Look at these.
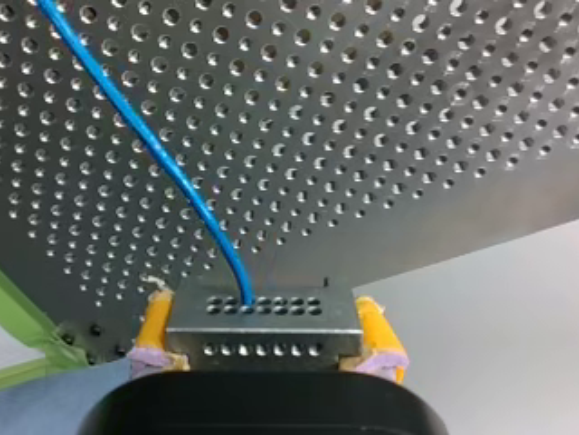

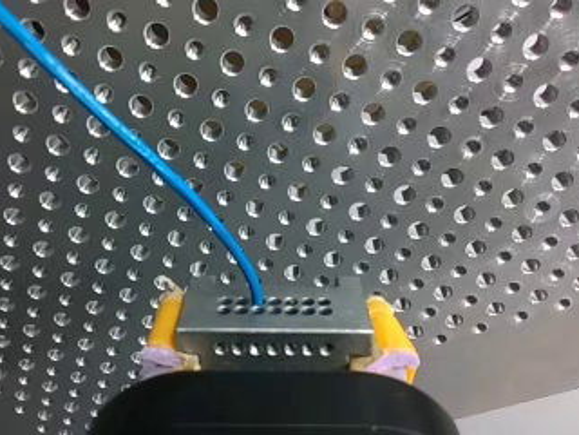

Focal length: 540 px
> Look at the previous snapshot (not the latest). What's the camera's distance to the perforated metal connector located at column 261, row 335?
It's 111 mm away.
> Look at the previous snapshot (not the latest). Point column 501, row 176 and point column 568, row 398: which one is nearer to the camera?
The closer one is point column 501, row 176.
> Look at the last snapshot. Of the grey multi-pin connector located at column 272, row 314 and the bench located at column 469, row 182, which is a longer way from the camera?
The more distant is the bench.
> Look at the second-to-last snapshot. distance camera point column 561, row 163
363 mm from the camera.
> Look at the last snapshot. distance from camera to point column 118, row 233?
244 mm.
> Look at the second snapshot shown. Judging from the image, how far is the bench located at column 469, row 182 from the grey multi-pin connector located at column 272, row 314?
Roughly 146 mm in a straight line.
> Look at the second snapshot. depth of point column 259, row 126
It's about 216 mm away.
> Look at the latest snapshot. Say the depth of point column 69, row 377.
Approximately 300 mm.
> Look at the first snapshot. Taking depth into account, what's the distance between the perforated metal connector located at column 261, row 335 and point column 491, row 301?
Around 372 mm, point to point.
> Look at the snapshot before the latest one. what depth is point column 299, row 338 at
Roughly 112 mm from the viewpoint.
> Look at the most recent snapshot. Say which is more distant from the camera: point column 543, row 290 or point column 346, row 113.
Point column 543, row 290.
